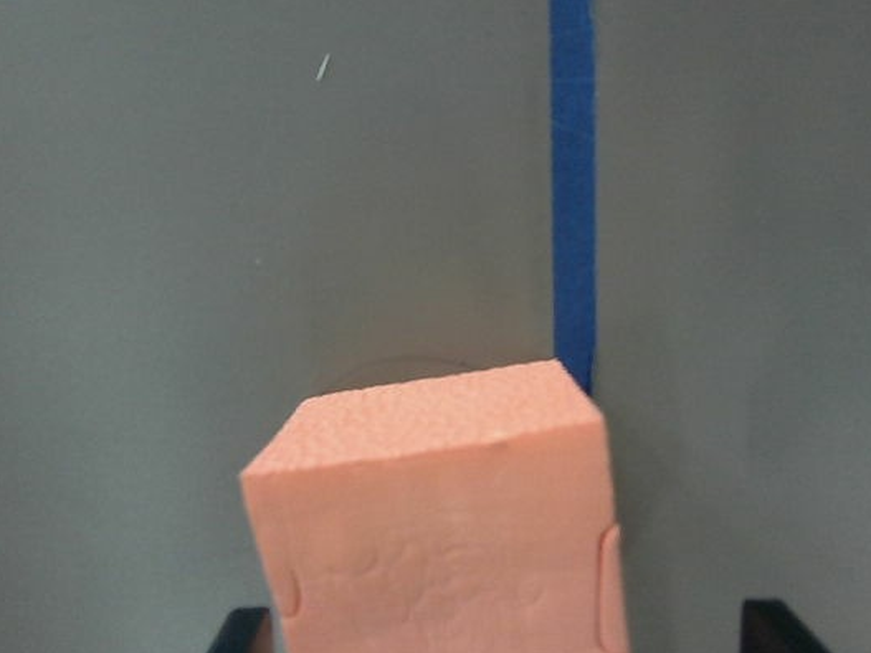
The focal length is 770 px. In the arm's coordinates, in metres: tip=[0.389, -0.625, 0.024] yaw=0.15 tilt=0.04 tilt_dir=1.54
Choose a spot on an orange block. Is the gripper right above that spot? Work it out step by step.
Orange block: at (432, 516)
Where the gripper would land: (501, 621)
Error right in the picture: about -0.013 m
Error up in the picture: about 0.033 m
Picture right, in the arm's axes = (cos(yaw), sin(yaw)) = (cos(0.15), sin(0.15)) = (0.989, 0.149)
Picture up, in the arm's axes = (-sin(yaw), cos(yaw)) = (-0.149, 0.989)
Move = error right * picture right + error up * picture up = -0.013 * (0.989, 0.149) + 0.033 * (-0.149, 0.989) = (-0.018, 0.031) m
Target = tip + move = (0.389, -0.625) + (-0.018, 0.031) = (0.371, -0.594) m
Length of the move = sqrt((-0.018)^2 + 0.031^2) = 0.036 m
Lined up (within 0.02 m)? 0.036 >= 0.02, so no
